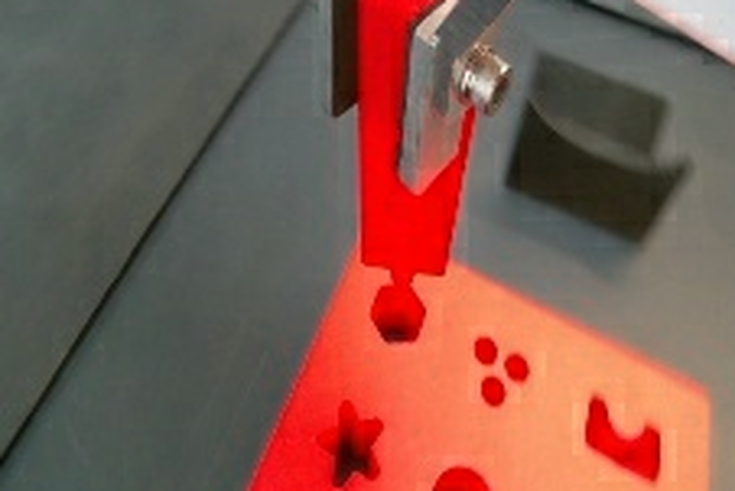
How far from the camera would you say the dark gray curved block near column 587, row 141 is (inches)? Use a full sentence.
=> In this image, the depth of the dark gray curved block near column 587, row 141 is roughly 18.4in.
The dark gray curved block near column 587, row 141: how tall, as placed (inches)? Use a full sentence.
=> As it sits, the dark gray curved block near column 587, row 141 is 2.5in tall.
